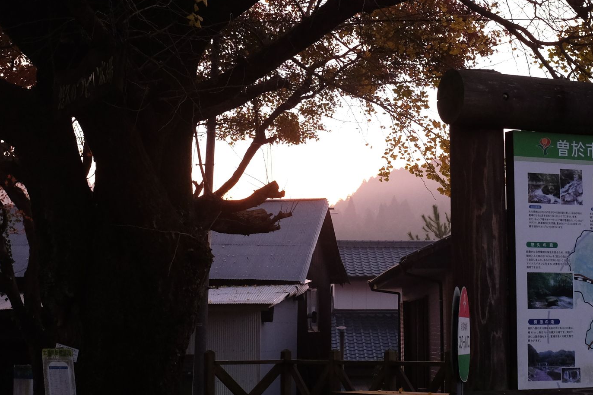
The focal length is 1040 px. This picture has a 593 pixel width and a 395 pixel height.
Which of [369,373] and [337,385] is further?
[369,373]

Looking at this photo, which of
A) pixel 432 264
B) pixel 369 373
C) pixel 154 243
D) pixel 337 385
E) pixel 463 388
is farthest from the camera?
pixel 369 373

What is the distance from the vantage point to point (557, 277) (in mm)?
6077

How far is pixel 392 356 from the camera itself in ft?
44.6

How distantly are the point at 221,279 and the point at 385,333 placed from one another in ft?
58.0

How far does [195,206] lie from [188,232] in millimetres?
549

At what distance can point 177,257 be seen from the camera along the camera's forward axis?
10.5 m

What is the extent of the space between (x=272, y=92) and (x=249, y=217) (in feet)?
6.82

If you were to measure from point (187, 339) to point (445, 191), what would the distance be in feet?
18.2

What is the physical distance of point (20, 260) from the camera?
25564 millimetres

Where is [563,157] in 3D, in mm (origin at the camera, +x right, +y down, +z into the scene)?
(1620, -243, 6233)

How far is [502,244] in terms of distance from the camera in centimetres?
595

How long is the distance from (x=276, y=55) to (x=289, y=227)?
16.4 metres

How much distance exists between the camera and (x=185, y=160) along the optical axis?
436 inches

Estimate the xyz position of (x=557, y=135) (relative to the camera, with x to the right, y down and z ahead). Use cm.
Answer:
(158, -37, 623)

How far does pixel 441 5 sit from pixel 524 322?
300 inches

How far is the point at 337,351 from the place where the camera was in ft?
47.6

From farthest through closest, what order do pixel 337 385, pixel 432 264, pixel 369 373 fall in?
pixel 369 373, pixel 432 264, pixel 337 385

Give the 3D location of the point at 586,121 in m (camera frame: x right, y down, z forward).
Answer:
(1.76, -0.46, 6.24)

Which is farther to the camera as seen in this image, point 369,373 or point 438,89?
point 369,373

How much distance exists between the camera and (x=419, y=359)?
88.2ft

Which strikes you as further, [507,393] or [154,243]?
[154,243]

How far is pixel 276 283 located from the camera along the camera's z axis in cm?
2414
